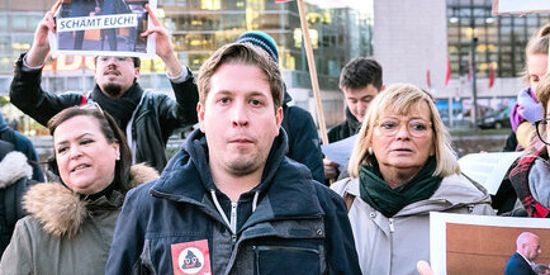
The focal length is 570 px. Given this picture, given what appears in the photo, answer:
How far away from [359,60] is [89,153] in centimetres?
269

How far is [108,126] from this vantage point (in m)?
2.83

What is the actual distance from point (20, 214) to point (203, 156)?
1456 mm

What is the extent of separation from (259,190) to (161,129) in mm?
2468

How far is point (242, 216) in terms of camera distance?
2051mm

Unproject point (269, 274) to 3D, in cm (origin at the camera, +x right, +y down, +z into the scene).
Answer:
(-2, 46, 197)

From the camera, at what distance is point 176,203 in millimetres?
2039

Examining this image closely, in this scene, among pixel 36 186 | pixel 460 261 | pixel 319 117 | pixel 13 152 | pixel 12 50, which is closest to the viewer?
pixel 460 261

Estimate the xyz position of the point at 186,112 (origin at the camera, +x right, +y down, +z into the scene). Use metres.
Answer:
(-0.64, -0.18, 4.11)

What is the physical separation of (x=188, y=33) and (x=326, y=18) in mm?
10908

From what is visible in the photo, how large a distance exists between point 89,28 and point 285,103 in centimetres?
138

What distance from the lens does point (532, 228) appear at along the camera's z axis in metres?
1.86

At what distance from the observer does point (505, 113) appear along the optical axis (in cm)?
4204

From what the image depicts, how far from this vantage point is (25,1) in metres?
35.4

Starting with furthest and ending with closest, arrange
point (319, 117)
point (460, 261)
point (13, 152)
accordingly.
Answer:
point (319, 117)
point (13, 152)
point (460, 261)

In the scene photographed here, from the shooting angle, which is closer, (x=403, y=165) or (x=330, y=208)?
(x=330, y=208)

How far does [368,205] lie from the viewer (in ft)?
9.14

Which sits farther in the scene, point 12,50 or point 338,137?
point 12,50

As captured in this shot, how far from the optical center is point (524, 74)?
4.11 meters

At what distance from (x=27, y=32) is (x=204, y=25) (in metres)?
11.4

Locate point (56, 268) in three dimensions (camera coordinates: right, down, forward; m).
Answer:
(-0.98, 0.58, 2.50)

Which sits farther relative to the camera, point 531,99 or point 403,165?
point 531,99

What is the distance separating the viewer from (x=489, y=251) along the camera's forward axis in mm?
1895
